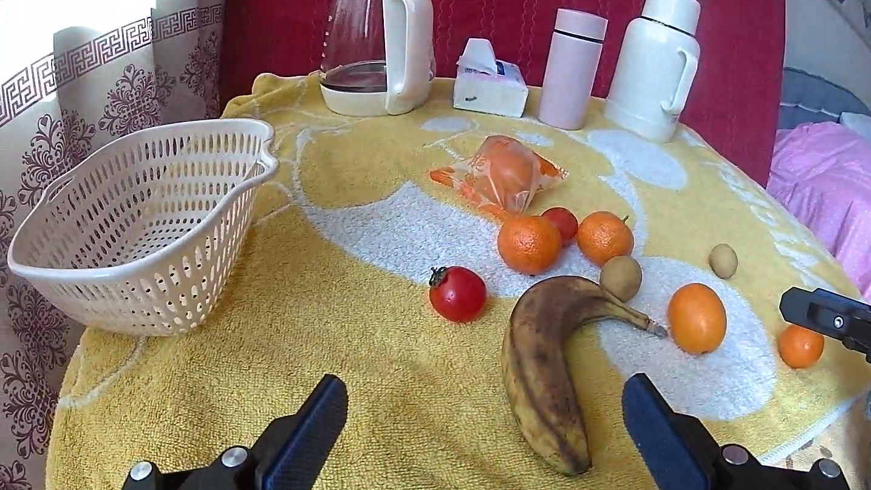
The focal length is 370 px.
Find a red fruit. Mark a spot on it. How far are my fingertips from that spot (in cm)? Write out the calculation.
Where the fingertips would meet: pixel (481, 375), depth ~ 13.1 cm
Red fruit: pixel (558, 215), depth ~ 25.1 cm
Ahead = object depth - fingertip depth = 25.1 - 13.1 = 12.0 cm
Right of the fingertips ~ 5.3 cm
Down from the fingertips ~ -7.8 cm
Straight-line distance = sqrt(ahead**2 + right**2 + down**2) = sqrt(12.0**2 + 5.3**2 + (-7.8)**2) = 15.3 cm
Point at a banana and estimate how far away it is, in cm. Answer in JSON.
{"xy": [541, 393], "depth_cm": 14.4}
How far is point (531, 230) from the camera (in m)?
0.218
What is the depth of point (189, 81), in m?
0.503
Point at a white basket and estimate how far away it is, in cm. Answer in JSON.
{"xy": [187, 190], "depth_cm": 21.1}
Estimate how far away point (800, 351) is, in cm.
18.4
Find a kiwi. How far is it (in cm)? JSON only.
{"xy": [622, 272], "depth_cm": 21.6}
